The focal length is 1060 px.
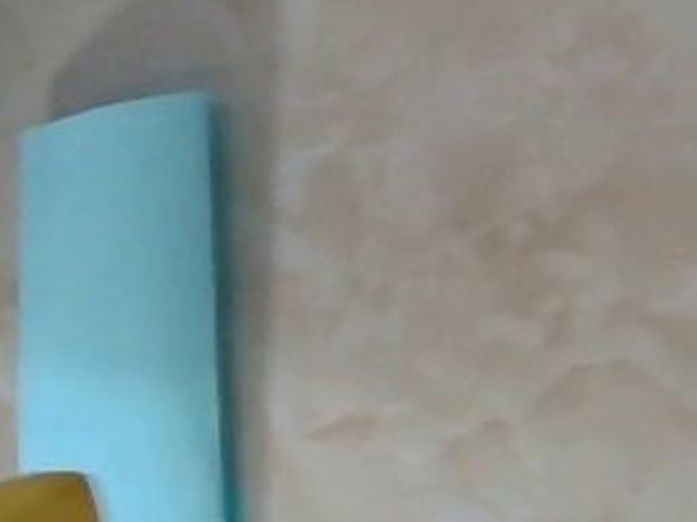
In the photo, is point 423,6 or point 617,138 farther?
point 423,6

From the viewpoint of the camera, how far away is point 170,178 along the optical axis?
30.2 centimetres

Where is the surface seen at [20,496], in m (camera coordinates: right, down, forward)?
(-0.026, 0.018, 0.092)

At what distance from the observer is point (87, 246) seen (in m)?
0.33

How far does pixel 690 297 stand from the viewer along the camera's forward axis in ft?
0.63

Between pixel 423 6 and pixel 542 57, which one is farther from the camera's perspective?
pixel 423 6

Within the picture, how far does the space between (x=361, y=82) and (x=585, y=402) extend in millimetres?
93

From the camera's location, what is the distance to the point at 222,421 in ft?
0.94

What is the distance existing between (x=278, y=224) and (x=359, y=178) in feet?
0.10

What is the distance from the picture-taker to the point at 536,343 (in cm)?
21.8

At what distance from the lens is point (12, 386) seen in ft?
1.18

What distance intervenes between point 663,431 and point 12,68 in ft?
0.83

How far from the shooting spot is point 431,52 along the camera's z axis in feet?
0.78

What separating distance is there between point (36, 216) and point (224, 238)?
0.09 meters

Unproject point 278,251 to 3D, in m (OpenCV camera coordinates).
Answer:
(-0.017, -0.003, 0.273)

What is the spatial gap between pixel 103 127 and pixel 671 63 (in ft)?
0.61

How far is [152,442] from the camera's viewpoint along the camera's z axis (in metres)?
0.31

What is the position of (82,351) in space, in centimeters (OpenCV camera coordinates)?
(-7.6, 2.5, 33.1)

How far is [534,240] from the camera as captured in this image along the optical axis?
0.22 meters
